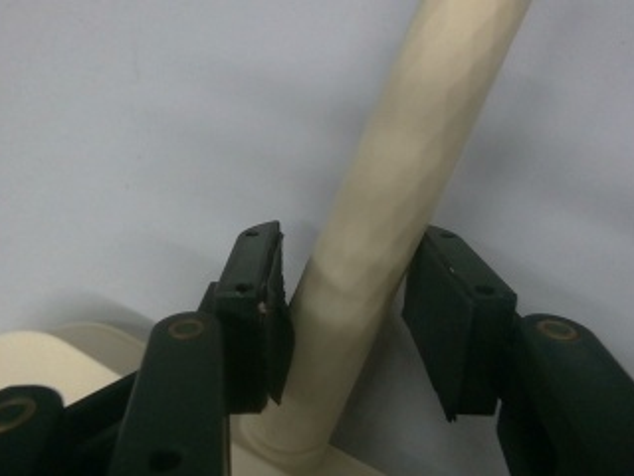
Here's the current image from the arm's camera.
Seen from the camera, the spot at column 329, row 369 lies at a depth of 9 cm.
The z-distance from the camera to the spot at column 8, row 237 is 14 cm.
The vector from the spot at column 601, row 346 to the spot at column 522, row 66 has a length of 11 cm.
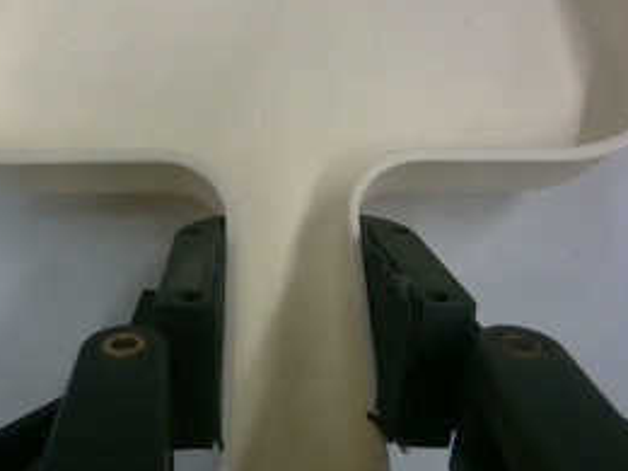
Seen from the camera, the spot at column 165, row 179 lies at a depth of 10 cm.
The z-distance from the camera to the spot at column 477, row 187 is 12 cm.
The vector from the spot at column 549, row 25 to the spot at column 477, row 187 has a length of 6 cm.
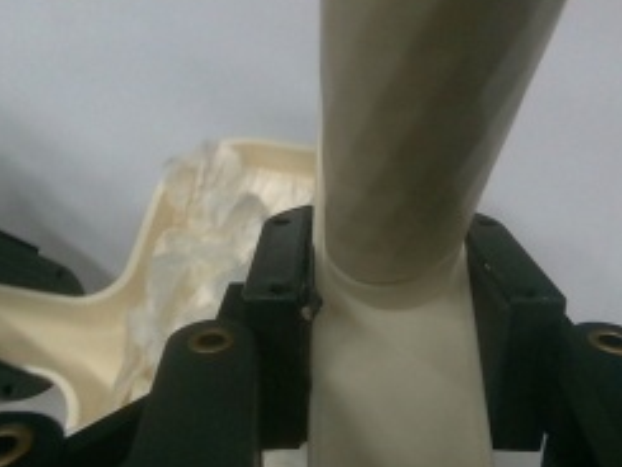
Seen from the camera, the spot at column 52, row 270 lies at a depth of 17 cm.
The z-distance from the camera to the spot at column 201, row 3 is 30 cm.
The vector from the spot at column 6, row 34 to the spot at column 64, row 374 has a length of 20 cm.
